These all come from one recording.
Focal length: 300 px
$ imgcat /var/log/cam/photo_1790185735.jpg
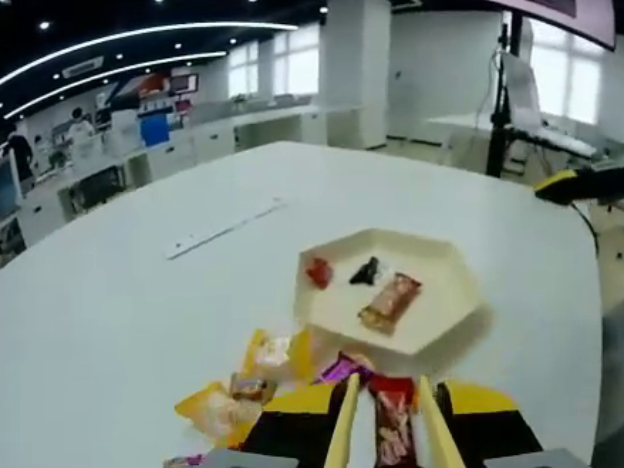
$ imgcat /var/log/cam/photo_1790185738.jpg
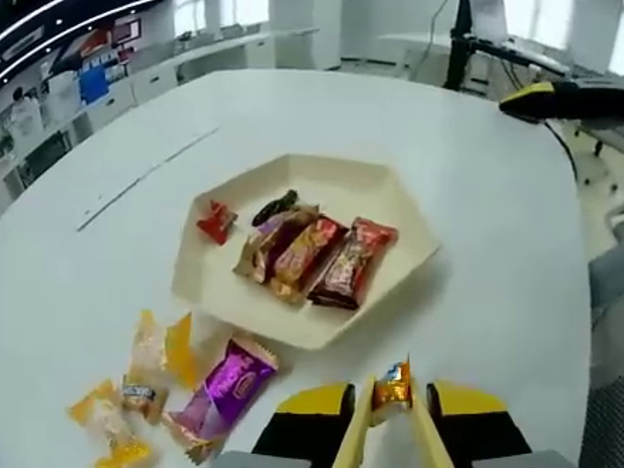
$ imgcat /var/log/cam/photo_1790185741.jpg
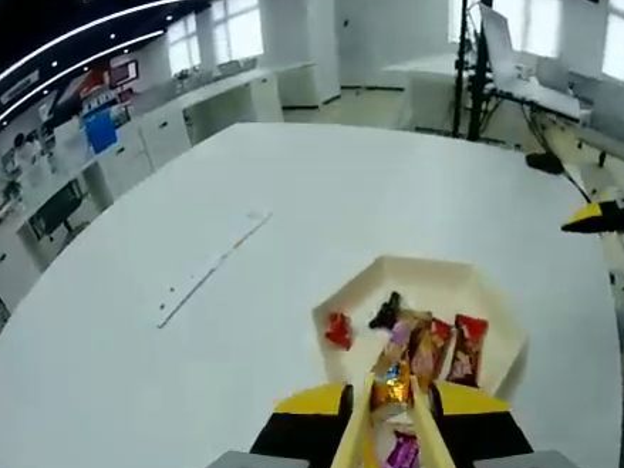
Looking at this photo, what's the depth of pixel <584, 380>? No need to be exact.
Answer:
19 cm.
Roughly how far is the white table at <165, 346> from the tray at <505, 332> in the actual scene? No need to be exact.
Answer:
42 cm.
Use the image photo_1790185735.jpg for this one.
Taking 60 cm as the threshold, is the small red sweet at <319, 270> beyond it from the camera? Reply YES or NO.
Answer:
NO.
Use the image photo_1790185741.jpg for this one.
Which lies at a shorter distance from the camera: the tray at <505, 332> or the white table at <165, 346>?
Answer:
The tray.
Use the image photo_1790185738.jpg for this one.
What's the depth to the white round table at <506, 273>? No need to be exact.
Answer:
21 cm.
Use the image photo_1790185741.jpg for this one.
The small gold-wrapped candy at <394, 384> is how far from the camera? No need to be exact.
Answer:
11 cm.
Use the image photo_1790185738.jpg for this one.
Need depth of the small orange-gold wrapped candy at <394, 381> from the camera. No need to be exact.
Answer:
11 cm.
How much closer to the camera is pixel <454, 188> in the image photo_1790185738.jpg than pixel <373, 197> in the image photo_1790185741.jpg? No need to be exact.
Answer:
23 cm.
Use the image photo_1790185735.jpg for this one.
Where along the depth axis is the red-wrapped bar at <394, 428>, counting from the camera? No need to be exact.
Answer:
17 cm.
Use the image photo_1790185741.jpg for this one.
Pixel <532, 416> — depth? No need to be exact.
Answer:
19 cm.
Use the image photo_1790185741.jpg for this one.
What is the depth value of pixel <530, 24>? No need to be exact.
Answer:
250 cm.
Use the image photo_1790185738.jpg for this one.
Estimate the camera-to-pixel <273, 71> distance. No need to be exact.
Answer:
87 cm.
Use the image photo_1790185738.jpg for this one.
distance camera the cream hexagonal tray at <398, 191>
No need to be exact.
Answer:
26 cm.
